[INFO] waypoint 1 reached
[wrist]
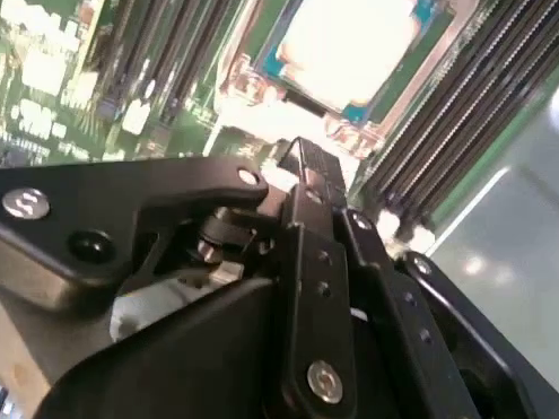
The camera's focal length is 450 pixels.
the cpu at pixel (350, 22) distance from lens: 15.6 centimetres.
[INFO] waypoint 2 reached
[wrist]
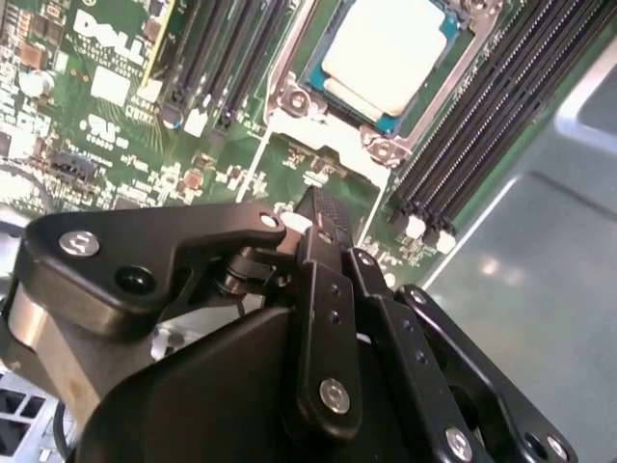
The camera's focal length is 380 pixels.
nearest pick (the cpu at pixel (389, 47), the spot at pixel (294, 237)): The spot at pixel (294, 237).
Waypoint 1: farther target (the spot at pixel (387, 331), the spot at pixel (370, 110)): The spot at pixel (370, 110).
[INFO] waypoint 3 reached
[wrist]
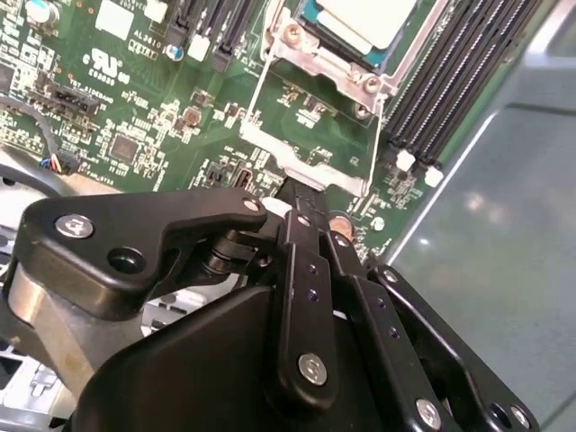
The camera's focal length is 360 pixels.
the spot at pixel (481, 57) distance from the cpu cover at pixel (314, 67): 9.1 centimetres.
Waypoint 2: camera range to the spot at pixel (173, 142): 17.3 centimetres.
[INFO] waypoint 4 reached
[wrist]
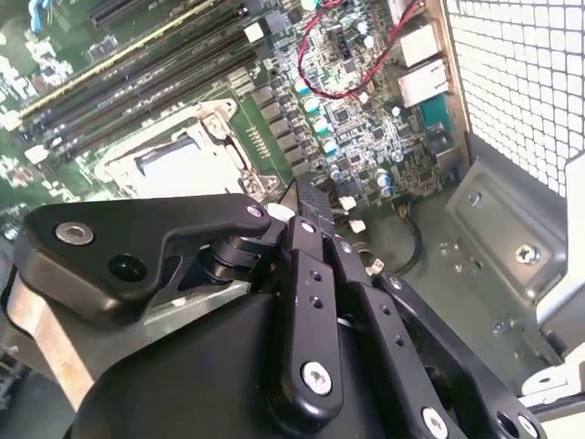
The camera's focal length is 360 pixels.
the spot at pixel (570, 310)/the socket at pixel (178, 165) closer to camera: The spot at pixel (570, 310).
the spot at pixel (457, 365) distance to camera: 9.5 centimetres.
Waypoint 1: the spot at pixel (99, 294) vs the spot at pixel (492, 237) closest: The spot at pixel (99, 294).
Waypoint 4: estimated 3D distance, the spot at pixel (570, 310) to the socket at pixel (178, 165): 20.5 centimetres.
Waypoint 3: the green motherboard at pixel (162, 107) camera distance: 17.2 centimetres.
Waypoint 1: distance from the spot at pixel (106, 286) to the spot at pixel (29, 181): 2.3 centimetres.
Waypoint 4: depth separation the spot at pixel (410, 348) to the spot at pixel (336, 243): 4.5 centimetres.
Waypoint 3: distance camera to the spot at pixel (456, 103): 19.2 centimetres.
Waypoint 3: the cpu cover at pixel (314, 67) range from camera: 16.9 centimetres.
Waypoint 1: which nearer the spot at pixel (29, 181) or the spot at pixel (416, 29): The spot at pixel (29, 181).
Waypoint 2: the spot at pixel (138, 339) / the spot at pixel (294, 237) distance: 6.2 centimetres.
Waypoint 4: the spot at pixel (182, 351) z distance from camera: 6.3 centimetres.
